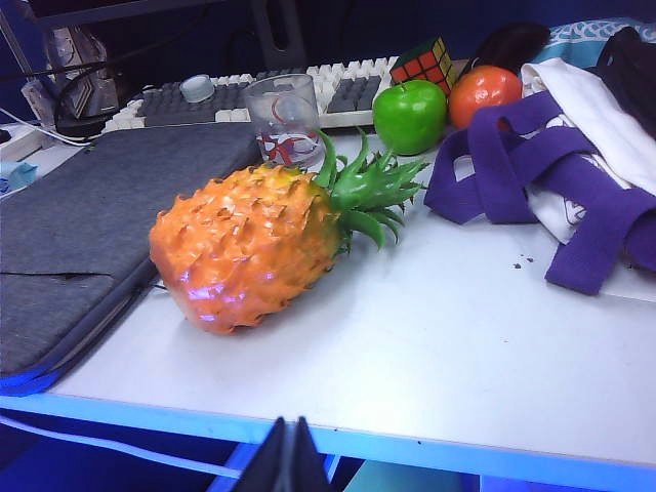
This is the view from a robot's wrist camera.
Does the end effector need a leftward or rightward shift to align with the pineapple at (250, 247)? left
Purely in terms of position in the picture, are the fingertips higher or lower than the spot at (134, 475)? higher
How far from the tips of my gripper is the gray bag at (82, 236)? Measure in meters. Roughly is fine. 0.42m
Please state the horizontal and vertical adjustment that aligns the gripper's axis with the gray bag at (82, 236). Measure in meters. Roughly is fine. left 0.24m, down 0.15m
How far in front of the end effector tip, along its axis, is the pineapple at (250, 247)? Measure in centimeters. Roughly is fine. 18cm
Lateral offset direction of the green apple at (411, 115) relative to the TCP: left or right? right
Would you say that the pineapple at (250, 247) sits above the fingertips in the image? yes
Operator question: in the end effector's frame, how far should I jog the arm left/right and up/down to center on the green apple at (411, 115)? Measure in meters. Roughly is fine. right 0.08m, down 0.06m
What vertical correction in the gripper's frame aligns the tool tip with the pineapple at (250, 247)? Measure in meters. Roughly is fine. down 0.07m
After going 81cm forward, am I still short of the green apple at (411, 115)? no
